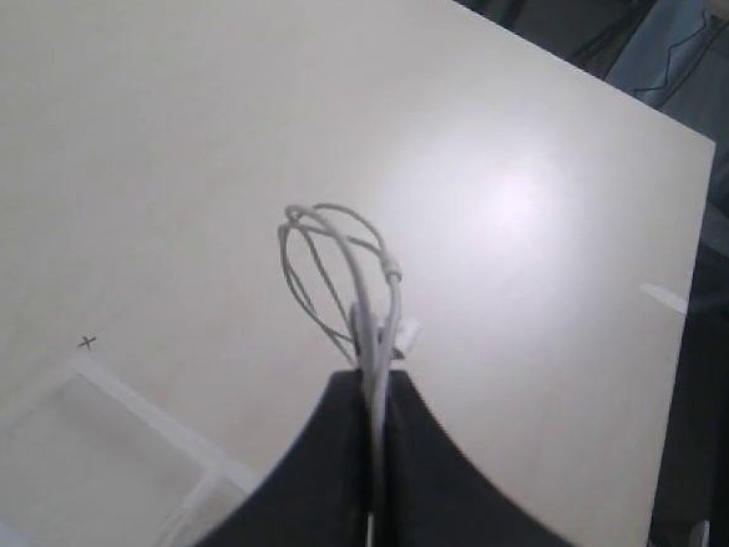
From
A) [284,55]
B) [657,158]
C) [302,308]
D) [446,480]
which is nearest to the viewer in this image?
[446,480]

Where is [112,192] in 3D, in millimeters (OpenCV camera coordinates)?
(-170, -55, 414)

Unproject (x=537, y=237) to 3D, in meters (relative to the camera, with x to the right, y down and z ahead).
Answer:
(0.149, -0.031, 0.527)

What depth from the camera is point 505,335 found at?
1.425 ft

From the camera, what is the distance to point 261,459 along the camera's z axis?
0.319 m

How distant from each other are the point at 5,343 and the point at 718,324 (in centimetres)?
178.7

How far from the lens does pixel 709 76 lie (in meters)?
1.732

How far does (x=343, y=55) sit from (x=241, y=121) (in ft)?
0.620

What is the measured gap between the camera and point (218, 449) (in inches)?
12.43

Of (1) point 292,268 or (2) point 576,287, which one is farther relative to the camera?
(2) point 576,287

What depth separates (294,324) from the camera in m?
0.384

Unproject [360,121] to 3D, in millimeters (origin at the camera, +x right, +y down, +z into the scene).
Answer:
(-3, -142, 569)

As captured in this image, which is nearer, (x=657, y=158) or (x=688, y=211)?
(x=688, y=211)

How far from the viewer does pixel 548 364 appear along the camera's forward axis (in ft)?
1.407

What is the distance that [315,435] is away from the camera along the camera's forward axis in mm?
92

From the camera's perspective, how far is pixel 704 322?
169.1 cm

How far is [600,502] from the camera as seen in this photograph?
365mm

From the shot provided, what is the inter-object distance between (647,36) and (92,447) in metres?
1.987

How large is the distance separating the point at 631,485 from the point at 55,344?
34.1 cm

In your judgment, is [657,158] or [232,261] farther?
[657,158]

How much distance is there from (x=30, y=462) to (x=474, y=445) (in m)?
0.231

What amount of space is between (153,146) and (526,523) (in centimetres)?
44.4

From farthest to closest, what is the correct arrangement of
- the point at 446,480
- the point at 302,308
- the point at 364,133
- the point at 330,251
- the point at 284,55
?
1. the point at 284,55
2. the point at 364,133
3. the point at 330,251
4. the point at 302,308
5. the point at 446,480
